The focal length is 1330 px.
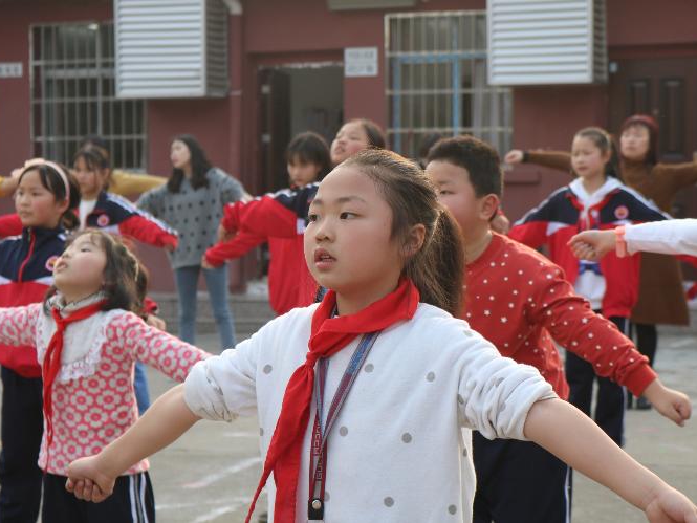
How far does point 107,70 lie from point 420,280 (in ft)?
38.4

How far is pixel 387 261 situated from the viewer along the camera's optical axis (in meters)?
2.68

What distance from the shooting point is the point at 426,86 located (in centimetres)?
1292

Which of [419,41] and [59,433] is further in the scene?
[419,41]

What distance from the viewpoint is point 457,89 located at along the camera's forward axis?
1284 cm

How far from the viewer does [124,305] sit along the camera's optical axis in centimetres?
441

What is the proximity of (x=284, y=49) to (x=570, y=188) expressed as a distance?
637 centimetres

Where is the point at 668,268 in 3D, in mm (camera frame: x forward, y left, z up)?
(8735, -2103, -48)

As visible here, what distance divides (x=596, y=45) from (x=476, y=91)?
1.38 meters

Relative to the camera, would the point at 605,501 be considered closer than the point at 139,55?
Yes

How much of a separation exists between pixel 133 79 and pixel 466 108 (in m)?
3.30

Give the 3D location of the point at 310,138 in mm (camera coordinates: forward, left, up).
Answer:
(6609, 188, 611)

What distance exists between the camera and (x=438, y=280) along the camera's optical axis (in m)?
2.91

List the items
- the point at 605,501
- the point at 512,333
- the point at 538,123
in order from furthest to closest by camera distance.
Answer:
the point at 538,123, the point at 605,501, the point at 512,333

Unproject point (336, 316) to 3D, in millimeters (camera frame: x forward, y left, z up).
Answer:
(2773, 24, -114)

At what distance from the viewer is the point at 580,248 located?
4367mm

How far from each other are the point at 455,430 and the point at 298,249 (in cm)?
407

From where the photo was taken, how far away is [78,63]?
14.1 metres

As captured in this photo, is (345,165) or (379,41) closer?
(345,165)

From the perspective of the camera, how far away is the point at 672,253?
438 cm

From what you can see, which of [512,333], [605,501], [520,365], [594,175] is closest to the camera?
[520,365]

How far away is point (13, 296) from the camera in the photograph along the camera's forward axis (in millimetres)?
5292

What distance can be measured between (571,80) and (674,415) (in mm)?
8685
